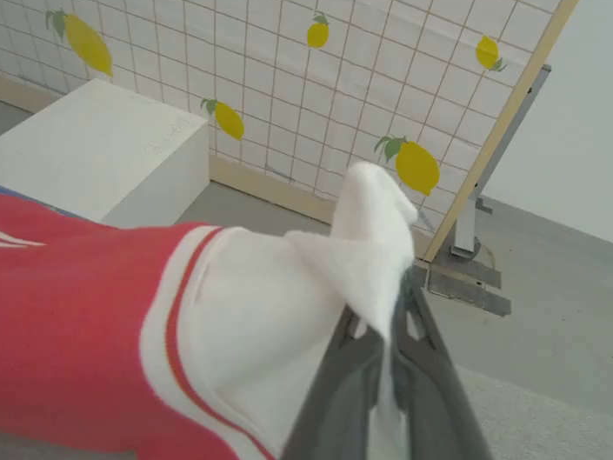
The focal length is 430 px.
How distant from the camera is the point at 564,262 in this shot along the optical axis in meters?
0.926

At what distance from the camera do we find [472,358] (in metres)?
0.723

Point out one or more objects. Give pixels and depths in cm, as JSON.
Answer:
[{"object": "tiled lemon-print partition", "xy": [248, 44], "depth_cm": 68.9}]

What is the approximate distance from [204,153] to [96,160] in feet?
0.673

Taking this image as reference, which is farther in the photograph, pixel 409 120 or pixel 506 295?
pixel 506 295

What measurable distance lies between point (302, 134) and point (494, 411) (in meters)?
0.584

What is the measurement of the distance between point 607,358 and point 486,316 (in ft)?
0.848

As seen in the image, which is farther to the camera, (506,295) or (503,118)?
(506,295)

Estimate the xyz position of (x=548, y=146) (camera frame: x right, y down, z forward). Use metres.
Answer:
(0.471, -0.165, 0.786)

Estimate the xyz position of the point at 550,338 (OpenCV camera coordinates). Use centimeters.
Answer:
(47.8, 21.4, 77.7)

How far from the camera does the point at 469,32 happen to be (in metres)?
0.556

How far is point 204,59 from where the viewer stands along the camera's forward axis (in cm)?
73.4

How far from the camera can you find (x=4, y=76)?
3.031 feet

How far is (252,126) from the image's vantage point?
0.787m

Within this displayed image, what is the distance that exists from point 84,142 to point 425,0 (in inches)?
21.74

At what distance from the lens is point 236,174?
879 millimetres

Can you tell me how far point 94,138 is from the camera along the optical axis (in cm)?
73.3
